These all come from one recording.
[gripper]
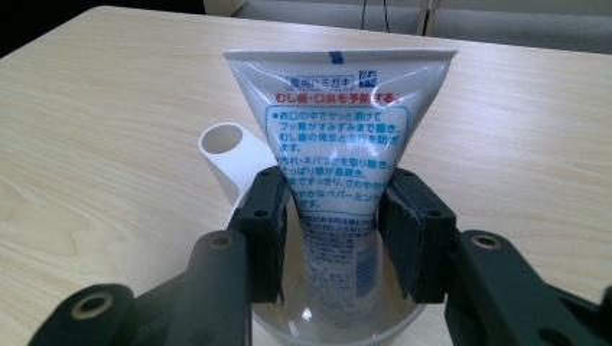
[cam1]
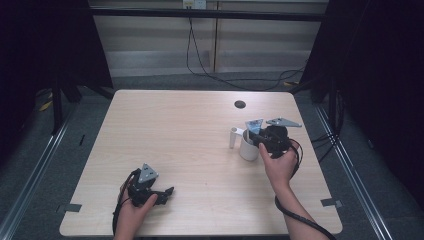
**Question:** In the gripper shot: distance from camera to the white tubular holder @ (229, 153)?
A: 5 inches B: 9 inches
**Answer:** A: 5 inches

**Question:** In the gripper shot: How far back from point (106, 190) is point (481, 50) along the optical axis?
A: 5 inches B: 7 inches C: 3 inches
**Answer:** C: 3 inches

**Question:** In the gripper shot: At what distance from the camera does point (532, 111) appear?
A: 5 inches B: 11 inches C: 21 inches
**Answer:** B: 11 inches

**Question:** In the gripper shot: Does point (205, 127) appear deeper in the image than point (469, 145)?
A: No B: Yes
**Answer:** B: Yes

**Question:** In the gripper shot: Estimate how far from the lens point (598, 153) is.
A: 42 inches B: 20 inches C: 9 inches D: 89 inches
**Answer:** C: 9 inches

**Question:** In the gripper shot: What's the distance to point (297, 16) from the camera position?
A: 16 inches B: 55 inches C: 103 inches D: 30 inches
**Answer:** B: 55 inches

